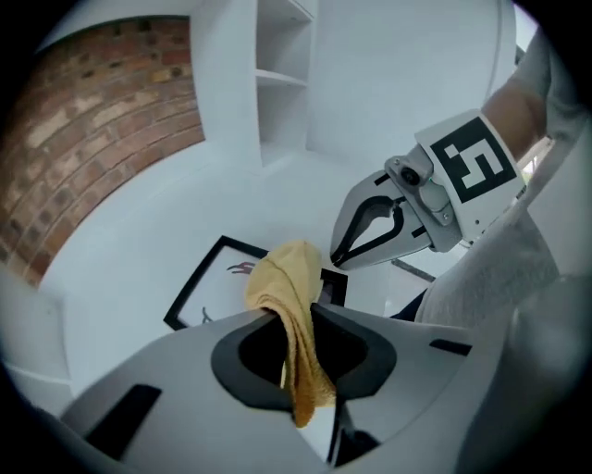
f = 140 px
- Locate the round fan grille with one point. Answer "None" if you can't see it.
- None
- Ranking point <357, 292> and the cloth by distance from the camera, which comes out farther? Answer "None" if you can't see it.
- Point <357, 292>.
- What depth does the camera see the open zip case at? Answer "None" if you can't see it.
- None
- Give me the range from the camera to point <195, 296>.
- ~14.7 centimetres.
